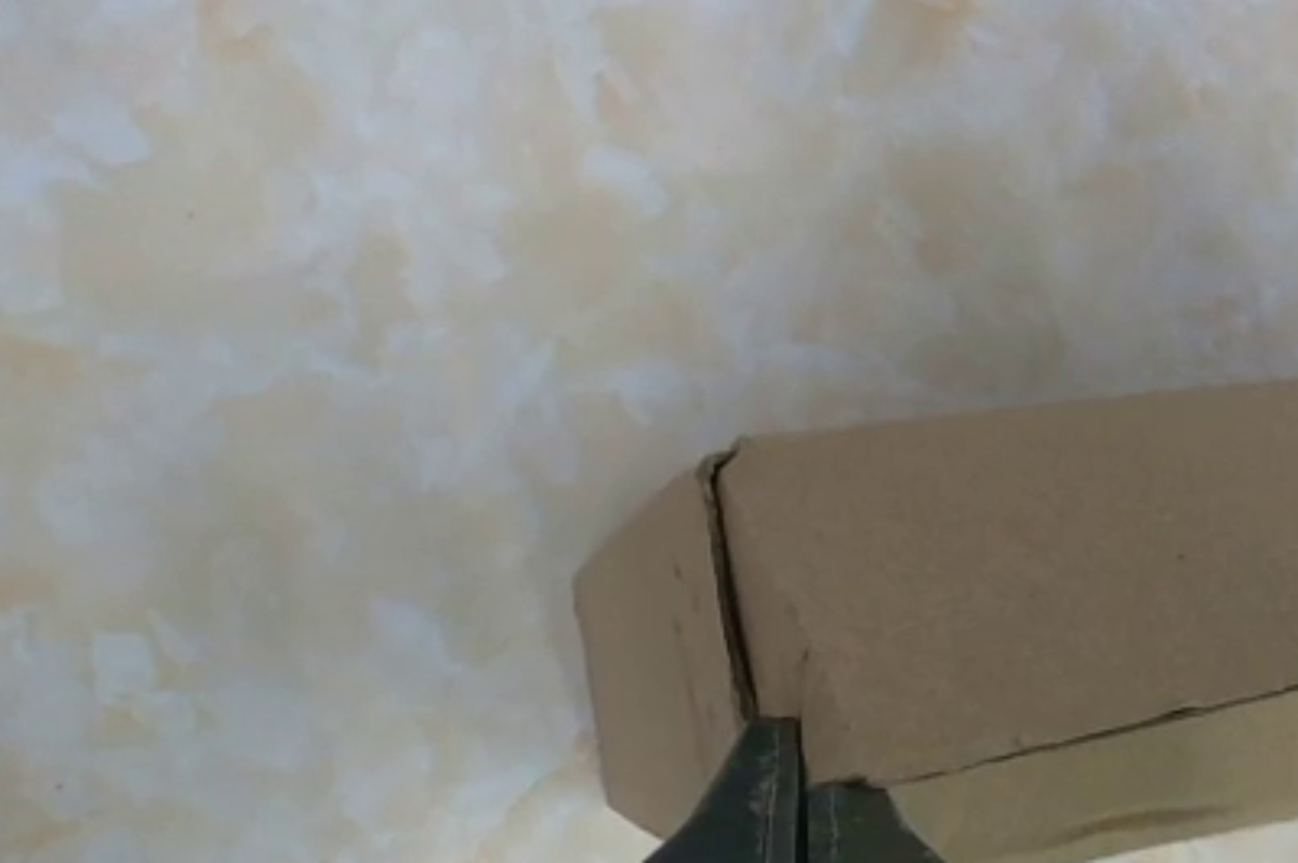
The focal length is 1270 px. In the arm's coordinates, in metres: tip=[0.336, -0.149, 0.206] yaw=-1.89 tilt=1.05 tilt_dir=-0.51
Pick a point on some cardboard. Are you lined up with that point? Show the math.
Cardboard: pixel (1124, 621)
Going straight down, the gripper lands at: (602, 764)
Error right in the image ≈ 0.038 m
Error up in the image ≈ 0.017 m
Image right, in the arm's axes = (cos(yaw), sin(yaw)) = (cos(-1.89), sin(-1.89)) = (-0.314, -0.949)
Image up, in the arm's axes = (-sin(yaw), cos(yaw)) = (0.949, -0.314)
Move = error right × image right + error up × image up = 0.038 × (-0.314, -0.949) + 0.017 × (0.949, -0.314) = (0.004, -0.041) m
Target = tip + move = (0.336, -0.149) + (0.004, -0.041) = (0.340, -0.190) m
Distance to move = √(0.004² + (-0.041)²) = 0.041 m
Lined up (within 0.02 m)? 0.041 ≥ 0.02, so no
